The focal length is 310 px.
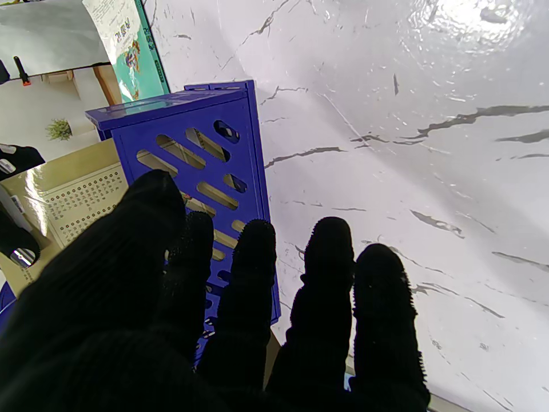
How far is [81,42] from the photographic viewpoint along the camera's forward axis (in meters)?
2.035

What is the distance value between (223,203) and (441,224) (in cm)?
17.6

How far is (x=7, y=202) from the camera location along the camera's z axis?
21.9 cm

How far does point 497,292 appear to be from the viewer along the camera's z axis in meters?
0.153

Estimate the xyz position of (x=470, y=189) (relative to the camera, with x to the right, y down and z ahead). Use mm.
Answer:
(84, -7, 148)

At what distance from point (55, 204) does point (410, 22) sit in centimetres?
25.8

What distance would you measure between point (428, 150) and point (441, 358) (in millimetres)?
122

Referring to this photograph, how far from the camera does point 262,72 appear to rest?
0.812ft

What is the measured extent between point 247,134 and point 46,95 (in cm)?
101.3

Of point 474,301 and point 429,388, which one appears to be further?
point 429,388

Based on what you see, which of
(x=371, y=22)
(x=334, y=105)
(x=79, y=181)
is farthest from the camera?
(x=79, y=181)

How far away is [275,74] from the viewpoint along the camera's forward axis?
23.4 centimetres

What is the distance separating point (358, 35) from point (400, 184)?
8.0 cm

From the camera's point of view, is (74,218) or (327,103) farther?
(74,218)

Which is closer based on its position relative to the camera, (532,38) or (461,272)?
(532,38)

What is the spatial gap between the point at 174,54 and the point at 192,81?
0.055 m

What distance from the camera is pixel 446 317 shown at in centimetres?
18.0

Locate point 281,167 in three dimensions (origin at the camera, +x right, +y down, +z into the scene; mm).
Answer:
(5, -32, 267)

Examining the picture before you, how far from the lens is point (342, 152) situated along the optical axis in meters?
0.204

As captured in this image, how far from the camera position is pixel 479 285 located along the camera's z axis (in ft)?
0.523

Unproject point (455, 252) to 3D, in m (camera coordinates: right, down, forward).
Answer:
(0.087, 0.023, 0.164)

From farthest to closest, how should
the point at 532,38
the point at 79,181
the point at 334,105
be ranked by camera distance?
the point at 79,181 > the point at 334,105 > the point at 532,38

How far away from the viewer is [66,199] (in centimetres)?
22.9
